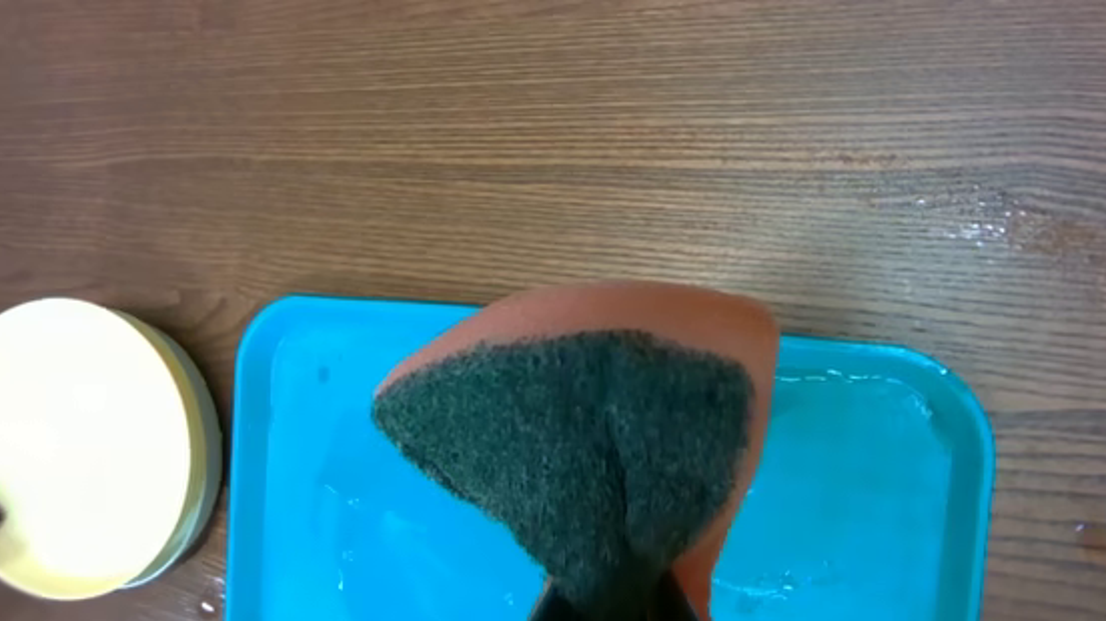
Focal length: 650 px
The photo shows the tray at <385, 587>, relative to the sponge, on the left.
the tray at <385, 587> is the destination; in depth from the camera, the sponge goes farther
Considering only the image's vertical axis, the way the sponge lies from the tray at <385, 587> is up.
